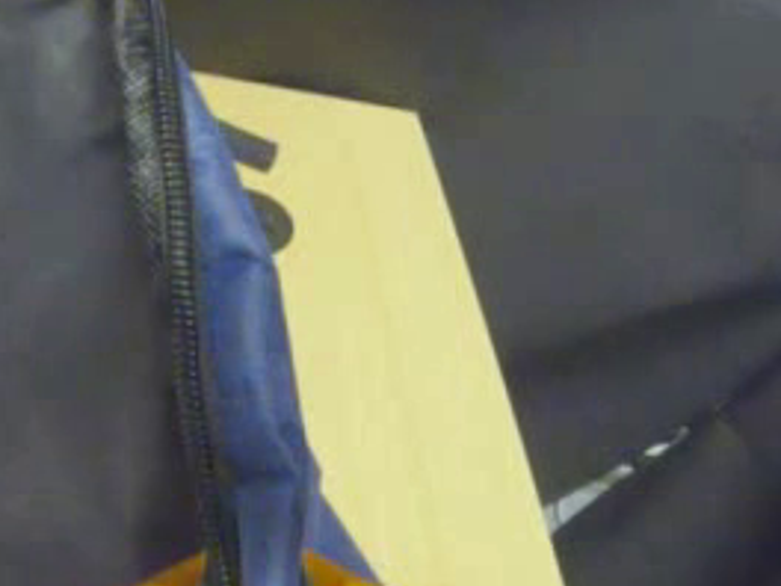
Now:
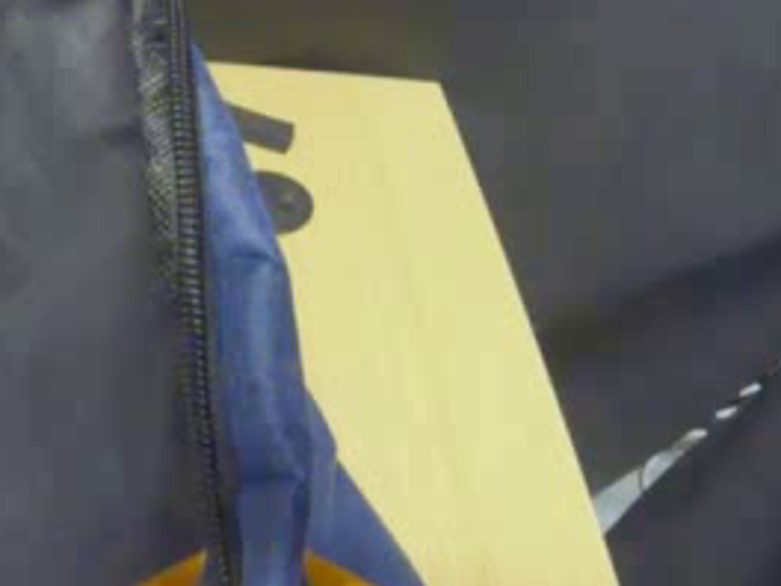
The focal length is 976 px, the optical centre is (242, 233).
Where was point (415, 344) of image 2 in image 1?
[382, 374]
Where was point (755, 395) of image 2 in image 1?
[685, 439]
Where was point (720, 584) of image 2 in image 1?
out of view
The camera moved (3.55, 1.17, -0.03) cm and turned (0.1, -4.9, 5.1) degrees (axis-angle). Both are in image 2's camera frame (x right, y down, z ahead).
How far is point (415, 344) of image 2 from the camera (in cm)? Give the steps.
In image 1: (382, 374)
Lens distortion: too large to triangulate
Estimated depth ≈ 51.8 cm
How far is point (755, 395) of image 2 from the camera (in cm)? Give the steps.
In image 1: (685, 439)
Lens distortion: too large to triangulate
Estimated depth ≈ 86.0 cm
